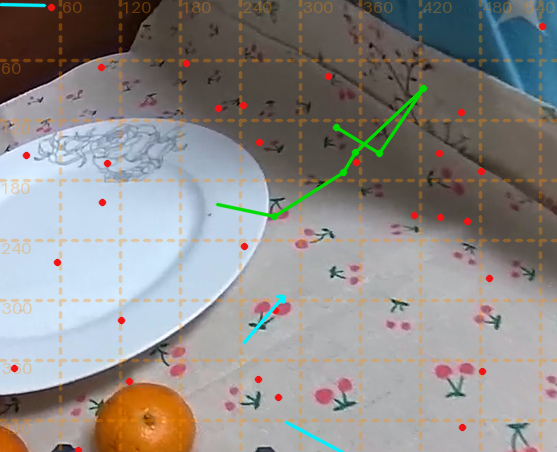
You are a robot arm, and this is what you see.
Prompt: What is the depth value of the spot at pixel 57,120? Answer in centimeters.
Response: 36.8 centimetres

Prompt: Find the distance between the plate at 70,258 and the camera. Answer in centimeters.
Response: 25.0 centimetres

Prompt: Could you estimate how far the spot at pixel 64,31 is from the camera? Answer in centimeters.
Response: 40.8 centimetres

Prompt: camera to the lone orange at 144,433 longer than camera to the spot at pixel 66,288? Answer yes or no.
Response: no

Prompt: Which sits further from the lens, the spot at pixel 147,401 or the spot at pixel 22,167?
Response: the spot at pixel 22,167

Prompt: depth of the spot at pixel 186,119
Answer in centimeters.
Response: 34.6 centimetres

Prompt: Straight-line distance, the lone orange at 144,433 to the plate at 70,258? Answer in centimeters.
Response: 12.2 centimetres

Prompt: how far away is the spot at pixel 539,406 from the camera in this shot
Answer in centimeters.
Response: 17.0 centimetres

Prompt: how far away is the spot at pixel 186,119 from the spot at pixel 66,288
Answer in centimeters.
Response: 15.2 centimetres

